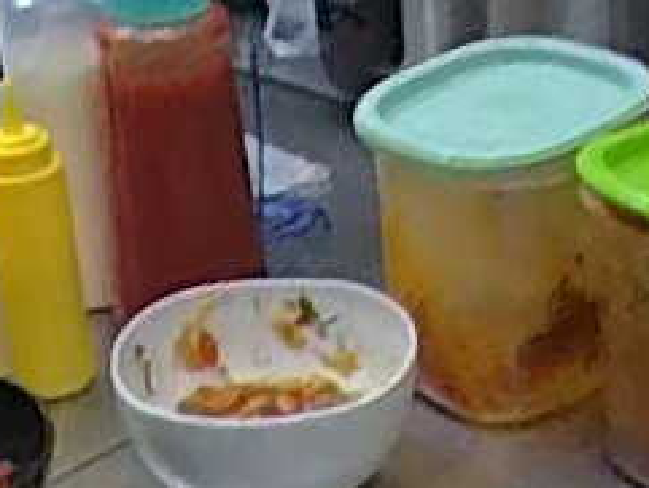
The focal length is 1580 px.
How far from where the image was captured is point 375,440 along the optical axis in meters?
0.750

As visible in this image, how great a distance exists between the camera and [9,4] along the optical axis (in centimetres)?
90.1

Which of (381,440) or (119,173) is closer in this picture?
(381,440)

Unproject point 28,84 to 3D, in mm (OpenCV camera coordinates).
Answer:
(-174, -93, 933)

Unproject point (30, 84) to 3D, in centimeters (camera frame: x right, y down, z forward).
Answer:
(-17.3, -9.3, 93.6)

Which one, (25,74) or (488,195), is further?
(25,74)

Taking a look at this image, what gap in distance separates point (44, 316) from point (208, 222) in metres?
0.167

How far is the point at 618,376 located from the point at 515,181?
10.8 cm

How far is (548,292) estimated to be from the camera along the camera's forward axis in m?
0.801

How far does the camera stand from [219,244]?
995 mm

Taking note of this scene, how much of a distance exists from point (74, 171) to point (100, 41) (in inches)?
4.26

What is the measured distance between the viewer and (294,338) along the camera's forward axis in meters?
0.836

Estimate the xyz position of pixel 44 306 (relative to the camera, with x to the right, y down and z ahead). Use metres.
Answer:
(-0.189, 0.042, 1.069)

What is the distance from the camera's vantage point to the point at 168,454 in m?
0.727

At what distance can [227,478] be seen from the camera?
29.13 inches

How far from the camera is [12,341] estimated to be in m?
1.093

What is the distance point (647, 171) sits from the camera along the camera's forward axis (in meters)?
0.745

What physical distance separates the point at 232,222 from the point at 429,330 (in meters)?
0.203

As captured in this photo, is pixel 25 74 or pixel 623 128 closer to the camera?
pixel 623 128

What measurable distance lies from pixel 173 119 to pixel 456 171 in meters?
0.196

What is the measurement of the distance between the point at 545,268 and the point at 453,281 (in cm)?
5.2
